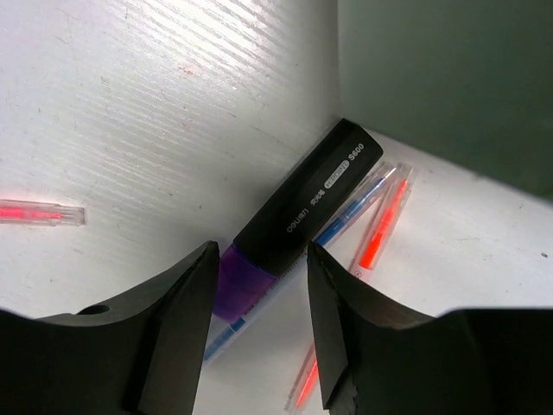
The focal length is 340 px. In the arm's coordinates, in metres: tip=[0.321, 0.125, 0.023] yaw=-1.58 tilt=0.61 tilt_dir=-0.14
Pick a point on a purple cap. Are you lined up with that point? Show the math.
Purple cap: at (242, 284)
Going straight down, the gripper lands at: (262, 250)
Offset right in the image ~ -0.009 m
Offset up in the image ~ -0.016 m
Image right, in the arm's axes = (cos(yaw), sin(yaw)) = (cos(-1.58), sin(-1.58)) = (-0.009, -1.000)
Image up, in the arm's axes = (-sin(yaw), cos(yaw)) = (1.000, -0.009)
Move = offset right * image right + offset up * image up = -0.009 * (-0.009, -1.000) + (-0.016) * (1.000, -0.009) = (-0.016, 0.009) m
Goal = tip + move = (0.321, 0.125) + (-0.016, 0.009) = (0.305, 0.134) m
Length of the move = sqrt((-0.016)**2 + 0.009**2) = 0.018 m
Lined up (within 0.02 m)? 0.018 < 0.02, so yes
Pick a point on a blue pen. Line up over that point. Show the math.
Blue pen: at (354, 212)
Going straight down, the gripper lands at: (262, 250)
Offset right in the image ~ 0.044 m
Offset up in the image ~ 0.013 m
Image right, in the arm's axes = (cos(yaw), sin(yaw)) = (cos(-1.58), sin(-1.58)) = (-0.009, -1.000)
Image up, in the arm's axes = (-sin(yaw), cos(yaw)) = (1.000, -0.009)
Move = offset right * image right + offset up * image up = 0.044 * (-0.009, -1.000) + 0.013 * (1.000, -0.009) = (0.013, -0.044) m
Goal = tip + move = (0.321, 0.125) + (0.013, -0.044) = (0.334, 0.081) m
Length of the move = sqrt(0.013**2 + (-0.044)**2) = 0.046 m
Lined up already (within 0.02 m)? 0.046 >= 0.02, so no
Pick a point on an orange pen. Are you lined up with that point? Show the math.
Orange pen: at (380, 228)
Going straight down, the gripper lands at: (262, 250)
Offset right in the image ~ 0.058 m
Offset up in the image ~ 0.005 m
Image right, in the arm's axes = (cos(yaw), sin(yaw)) = (cos(-1.58), sin(-1.58)) = (-0.009, -1.000)
Image up, in the arm's axes = (-sin(yaw), cos(yaw)) = (1.000, -0.009)
Move = offset right * image right + offset up * image up = 0.058 * (-0.009, -1.000) + 0.005 * (1.000, -0.009) = (0.004, -0.058) m
Goal = tip + move = (0.321, 0.125) + (0.004, -0.058) = (0.325, 0.067) m
Length of the move = sqrt(0.004**2 + (-0.058)**2) = 0.058 m
Lined up (within 0.02 m)? 0.058 >= 0.02, so no
